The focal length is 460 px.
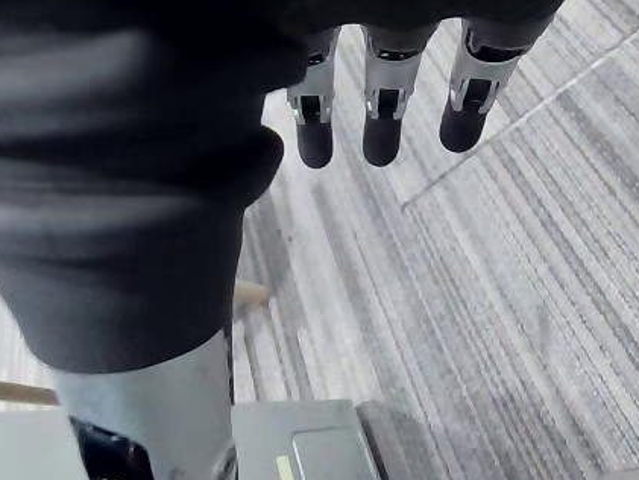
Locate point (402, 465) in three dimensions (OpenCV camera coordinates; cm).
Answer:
(8.5, 23.0, 46.6)

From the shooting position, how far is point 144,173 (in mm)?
44

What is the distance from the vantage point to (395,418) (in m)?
0.48

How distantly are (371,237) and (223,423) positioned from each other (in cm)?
50.9

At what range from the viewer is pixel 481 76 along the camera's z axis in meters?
0.14

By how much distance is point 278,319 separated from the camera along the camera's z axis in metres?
0.66

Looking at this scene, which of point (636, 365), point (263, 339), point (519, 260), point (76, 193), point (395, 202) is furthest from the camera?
point (263, 339)

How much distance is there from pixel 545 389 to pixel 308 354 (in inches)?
11.47

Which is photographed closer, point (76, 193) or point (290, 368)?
point (76, 193)

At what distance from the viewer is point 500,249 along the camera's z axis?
0.45 m

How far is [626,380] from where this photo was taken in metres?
0.36

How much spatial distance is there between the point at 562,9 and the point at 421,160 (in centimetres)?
20.2

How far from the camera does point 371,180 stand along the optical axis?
0.59m

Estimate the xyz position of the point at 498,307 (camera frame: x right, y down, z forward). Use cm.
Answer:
(17.1, 6.4, 43.7)

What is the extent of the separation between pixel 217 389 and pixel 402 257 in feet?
1.57

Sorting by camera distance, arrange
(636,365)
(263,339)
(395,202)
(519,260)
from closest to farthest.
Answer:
(636,365) → (519,260) → (395,202) → (263,339)

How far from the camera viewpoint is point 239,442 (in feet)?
1.24

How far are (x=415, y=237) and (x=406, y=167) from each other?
9.0 centimetres

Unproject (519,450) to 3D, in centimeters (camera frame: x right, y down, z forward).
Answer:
(17.4, 18.2, 39.6)

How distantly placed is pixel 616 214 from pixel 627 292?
0.07m

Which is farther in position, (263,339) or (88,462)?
(263,339)

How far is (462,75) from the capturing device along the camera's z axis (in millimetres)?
148

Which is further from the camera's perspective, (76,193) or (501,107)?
(501,107)
